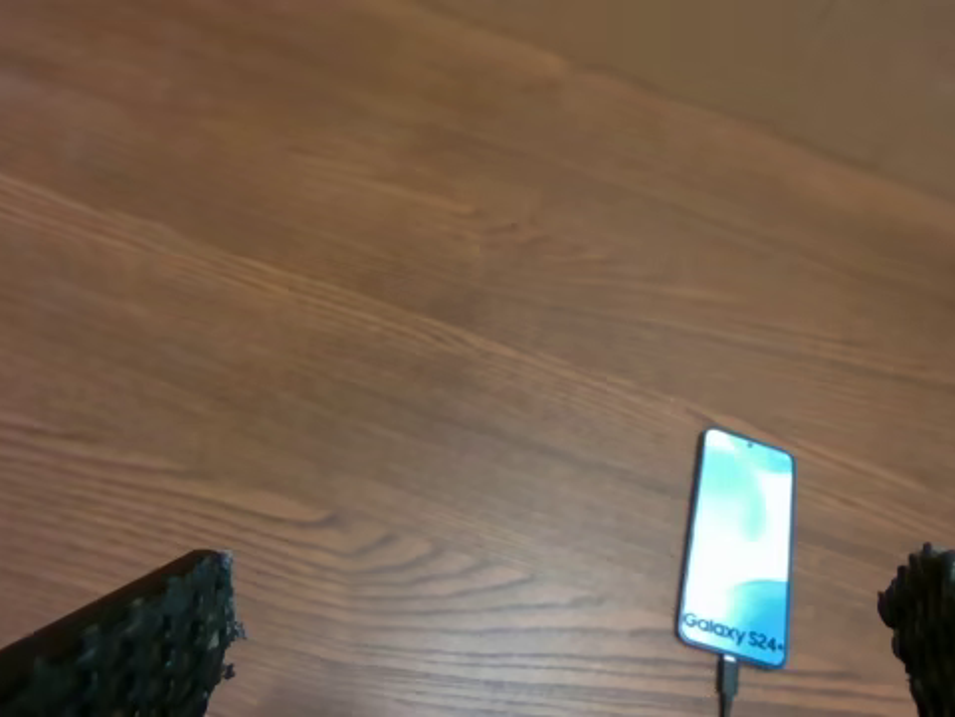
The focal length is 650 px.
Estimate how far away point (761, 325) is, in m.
0.57
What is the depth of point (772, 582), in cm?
44.5
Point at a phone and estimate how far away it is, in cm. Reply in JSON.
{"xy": [735, 584], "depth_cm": 43.8}
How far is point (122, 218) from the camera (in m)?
0.48
